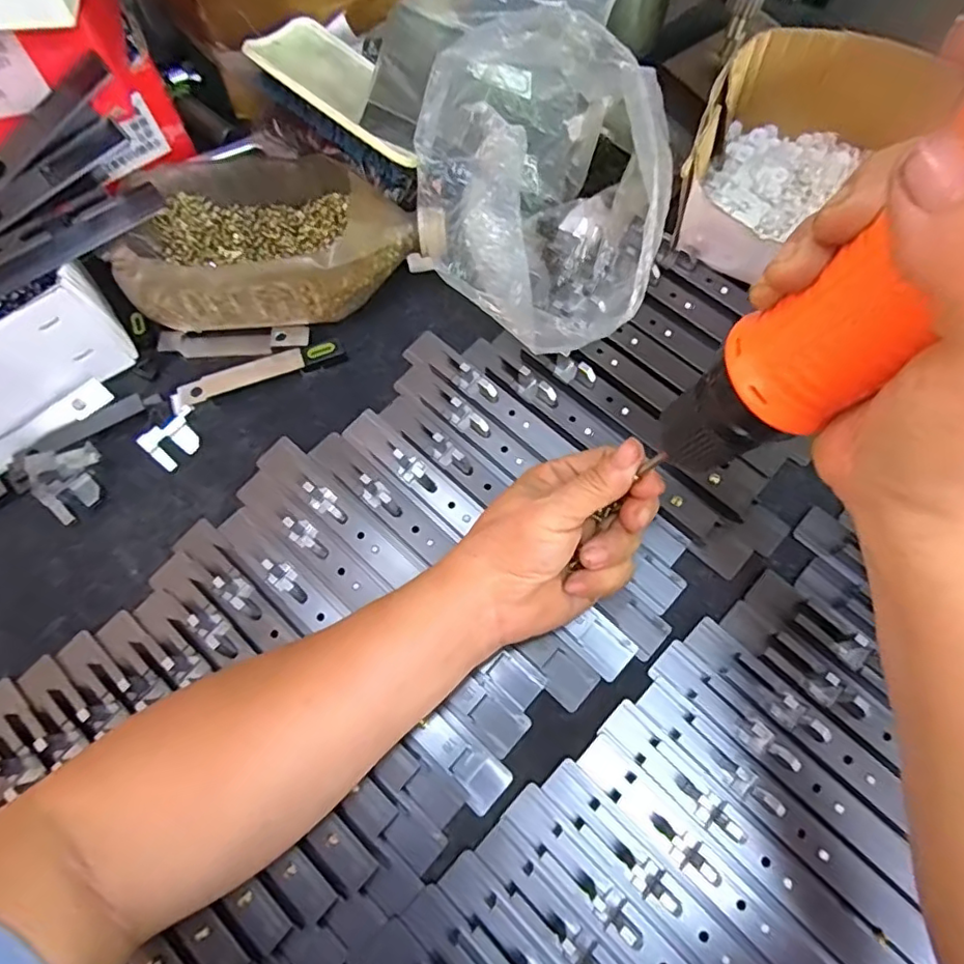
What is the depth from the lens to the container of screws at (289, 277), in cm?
39.8
